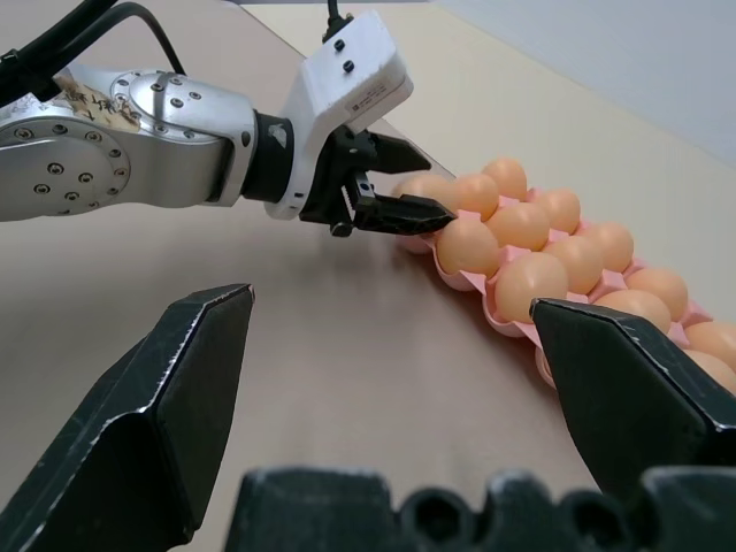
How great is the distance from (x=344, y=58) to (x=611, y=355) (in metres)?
0.198

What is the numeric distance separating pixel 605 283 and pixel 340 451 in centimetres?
20.4

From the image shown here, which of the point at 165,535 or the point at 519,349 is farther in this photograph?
the point at 519,349

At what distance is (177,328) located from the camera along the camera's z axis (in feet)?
0.229

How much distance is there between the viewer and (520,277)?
27.7cm

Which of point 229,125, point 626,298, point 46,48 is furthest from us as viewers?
point 626,298

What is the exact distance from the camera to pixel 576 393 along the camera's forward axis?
0.281 ft

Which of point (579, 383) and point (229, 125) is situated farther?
point (229, 125)

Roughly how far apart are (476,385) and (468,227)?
0.343 ft

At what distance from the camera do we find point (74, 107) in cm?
18.4

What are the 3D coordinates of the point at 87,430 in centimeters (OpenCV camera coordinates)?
(-3.3, 1.9, 5.5)

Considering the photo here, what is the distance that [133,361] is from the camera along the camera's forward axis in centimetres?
6.4

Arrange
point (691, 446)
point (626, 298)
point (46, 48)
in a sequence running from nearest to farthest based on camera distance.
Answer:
1. point (691, 446)
2. point (46, 48)
3. point (626, 298)

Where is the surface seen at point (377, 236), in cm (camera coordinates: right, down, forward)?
(1.2, -3.1, 35.5)

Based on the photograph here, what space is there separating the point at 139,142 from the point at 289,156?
75 millimetres

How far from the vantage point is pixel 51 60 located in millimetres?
173

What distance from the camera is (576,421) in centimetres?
8.6

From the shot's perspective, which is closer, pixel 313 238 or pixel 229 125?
pixel 229 125

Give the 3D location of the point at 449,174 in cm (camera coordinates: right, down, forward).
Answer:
(8.3, -9.8, 43.8)

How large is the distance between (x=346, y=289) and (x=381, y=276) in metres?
0.030

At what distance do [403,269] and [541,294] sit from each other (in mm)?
102

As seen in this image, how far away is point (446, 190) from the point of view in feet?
1.121

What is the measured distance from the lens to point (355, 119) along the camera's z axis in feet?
0.764
